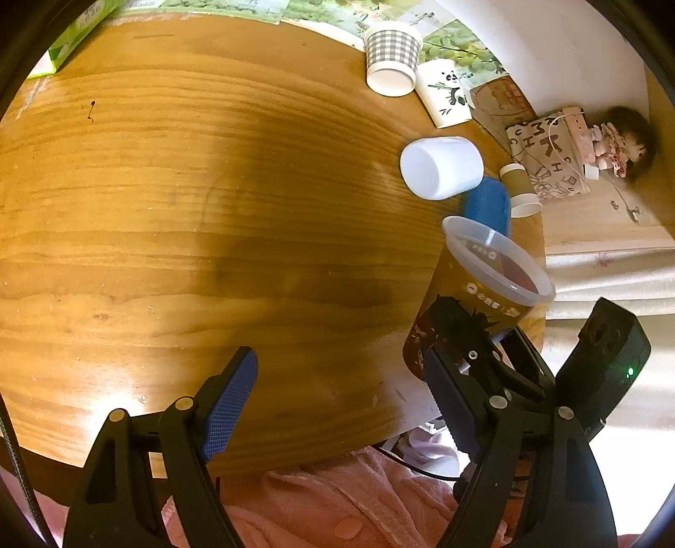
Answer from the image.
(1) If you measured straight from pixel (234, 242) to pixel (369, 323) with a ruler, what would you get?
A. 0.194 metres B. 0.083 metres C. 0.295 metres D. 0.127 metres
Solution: D.
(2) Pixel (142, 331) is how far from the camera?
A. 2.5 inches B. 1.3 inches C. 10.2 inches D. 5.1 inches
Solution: D.
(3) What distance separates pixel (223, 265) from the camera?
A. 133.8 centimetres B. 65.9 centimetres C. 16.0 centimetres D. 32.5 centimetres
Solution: C.
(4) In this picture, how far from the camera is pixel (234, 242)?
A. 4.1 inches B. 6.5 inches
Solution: B.
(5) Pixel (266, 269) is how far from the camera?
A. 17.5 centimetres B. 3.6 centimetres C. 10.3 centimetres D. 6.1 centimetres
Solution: A.
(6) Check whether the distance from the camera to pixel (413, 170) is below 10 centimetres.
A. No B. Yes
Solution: A.
